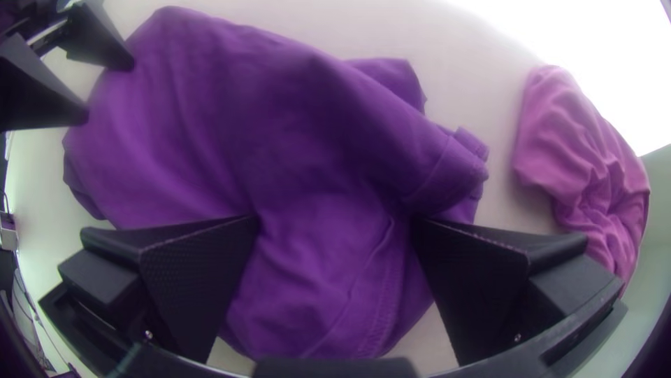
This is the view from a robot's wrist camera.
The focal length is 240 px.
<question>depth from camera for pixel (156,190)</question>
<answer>3.5 inches</answer>
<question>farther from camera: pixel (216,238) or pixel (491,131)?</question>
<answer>Pixel (491,131)</answer>
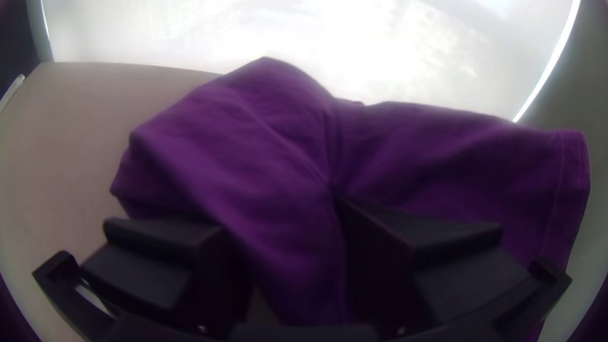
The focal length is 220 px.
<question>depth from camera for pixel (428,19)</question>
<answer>11.3 inches</answer>
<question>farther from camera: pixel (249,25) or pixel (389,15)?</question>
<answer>Pixel (249,25)</answer>
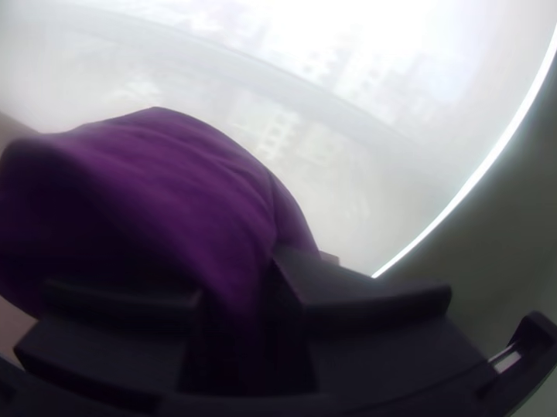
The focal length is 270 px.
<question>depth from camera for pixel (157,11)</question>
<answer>15.5 inches</answer>
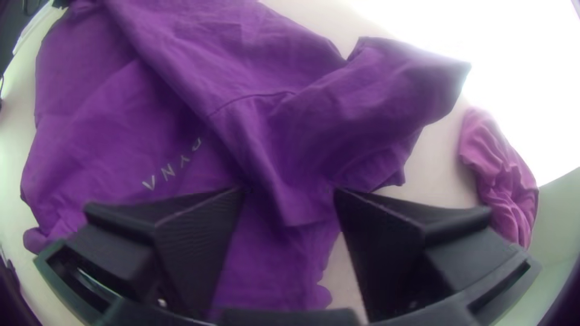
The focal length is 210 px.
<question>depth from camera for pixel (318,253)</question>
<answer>4.5 inches</answer>
